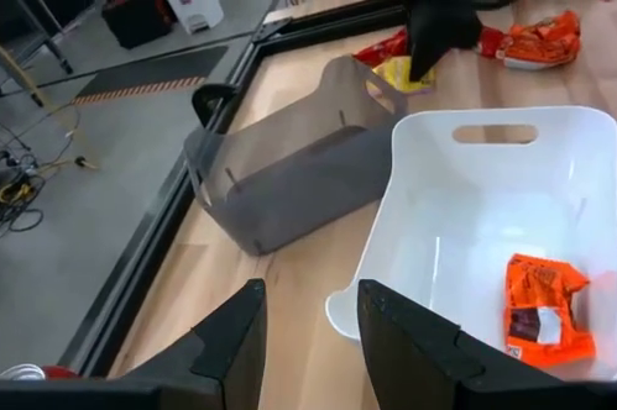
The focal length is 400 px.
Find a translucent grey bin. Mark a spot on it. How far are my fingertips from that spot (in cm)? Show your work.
Where the fingertips would meet: at (313, 295), depth ≈ 11.0 cm
Translucent grey bin: at (286, 173), depth ≈ 32.2 cm
Forward = object depth - fingertip depth = 32.2 - 11.0 = 21.2 cm
Right of the fingertips ≈ -0.2 cm
Down from the fingertips ≈ -6.1 cm
Distance = √(forward² + right² + down²) = √(21.2² + (-0.2)² + (-6.1)²) = 22.1 cm
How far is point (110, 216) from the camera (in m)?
2.140
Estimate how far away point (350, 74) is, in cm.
41.1
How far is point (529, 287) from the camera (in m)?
0.249
